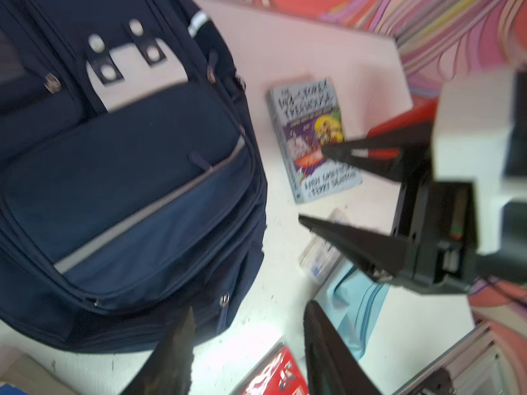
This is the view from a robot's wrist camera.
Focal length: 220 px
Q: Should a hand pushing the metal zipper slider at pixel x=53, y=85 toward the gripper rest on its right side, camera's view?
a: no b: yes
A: a
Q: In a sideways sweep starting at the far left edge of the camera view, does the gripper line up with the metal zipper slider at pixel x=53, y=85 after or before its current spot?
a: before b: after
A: a
